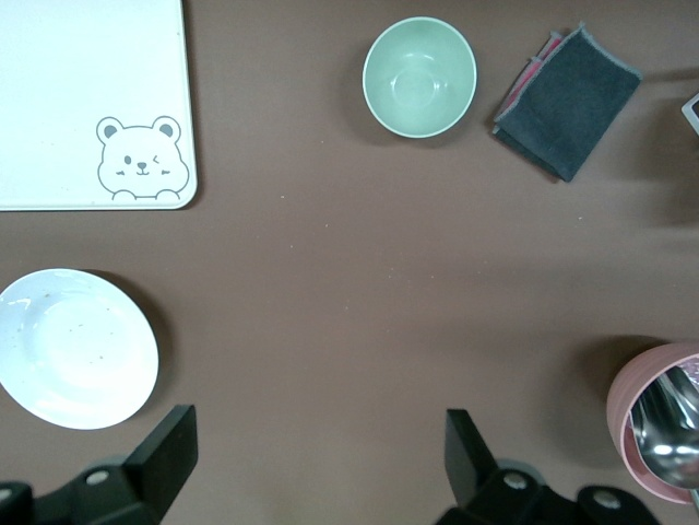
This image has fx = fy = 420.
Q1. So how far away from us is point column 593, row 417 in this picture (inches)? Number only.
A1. 22.9

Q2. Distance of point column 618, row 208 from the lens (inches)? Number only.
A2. 20.4

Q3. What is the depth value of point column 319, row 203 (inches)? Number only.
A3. 20.8

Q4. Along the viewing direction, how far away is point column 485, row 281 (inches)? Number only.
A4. 21.4

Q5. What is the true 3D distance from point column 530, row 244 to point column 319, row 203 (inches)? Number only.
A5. 10.6

